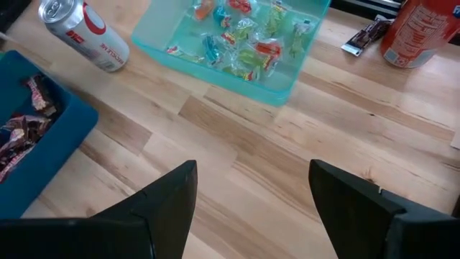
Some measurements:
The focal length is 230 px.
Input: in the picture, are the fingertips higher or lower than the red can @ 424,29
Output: lower
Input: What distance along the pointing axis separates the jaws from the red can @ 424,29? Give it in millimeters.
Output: 185 millimeters
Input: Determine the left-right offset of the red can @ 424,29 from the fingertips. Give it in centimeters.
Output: 20.0 centimeters to the right
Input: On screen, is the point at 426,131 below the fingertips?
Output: no
